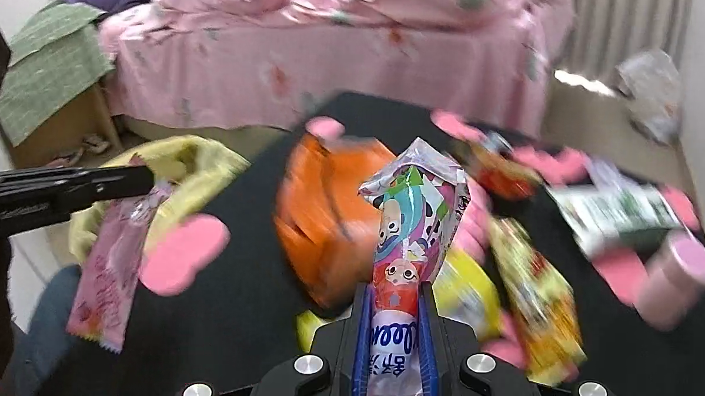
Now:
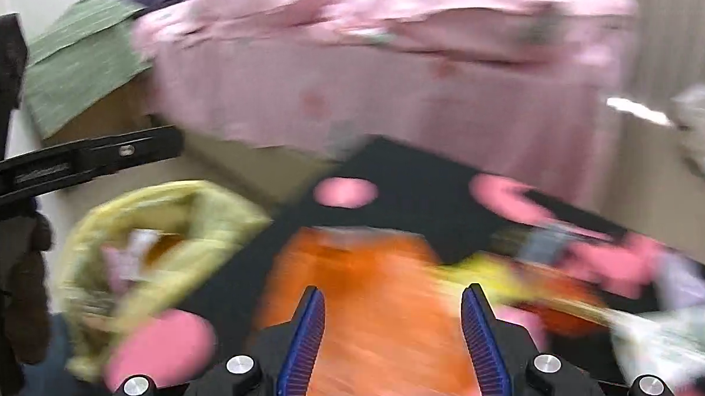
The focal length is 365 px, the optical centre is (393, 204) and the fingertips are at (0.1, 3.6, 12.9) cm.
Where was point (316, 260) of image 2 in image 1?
[314, 152]
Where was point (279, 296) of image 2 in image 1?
[290, 179]
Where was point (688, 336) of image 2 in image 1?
[618, 204]
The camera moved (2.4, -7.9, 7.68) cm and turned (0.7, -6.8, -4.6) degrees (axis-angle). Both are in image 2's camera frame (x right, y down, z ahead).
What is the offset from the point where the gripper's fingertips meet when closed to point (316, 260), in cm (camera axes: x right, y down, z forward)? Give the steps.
In image 1: (314, 152)
Lens distortion: small
Corrected for the turn = (314, 152) rotated by (-0.7, 6.8, 4.6) degrees = (363, 153)
Shift in y = 153 - 260 = -107 px
Pixels from centre = 153 - 204 = -51 px
Depth = (focal length * move down - pixels from centre * move ahead) / shift = (365 * (-7.9) - (-51) * 7.68) / (-107) = (-2883.5 - (-391.68)) / (-107) = -2491.82 / (-107) = 23.3 cm
Right of the camera: about -5.0 cm
Down from the camera: about 3.7 cm
Offset = (right, down, depth) - fingertips = (-5.0, 3.7, 23.3) - (0.1, 3.6, 12.9) = (-5.1, 0.1, 10.4) cm
Would closing now pinch that exact spot? no
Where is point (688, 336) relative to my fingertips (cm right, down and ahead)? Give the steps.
In image 1: (618, 204)
Lens distortion: too large to triangulate
Depth: about 19.9 cm
Right of the camera: about 23.0 cm
Down from the camera: about 10.3 cm
Offset = (right, down, depth) - fingertips = (23.0, 10.3, 19.9) - (0.1, 3.6, 12.9) = (22.9, 6.7, 7.0) cm
Would closing now pinch that exact spot? no
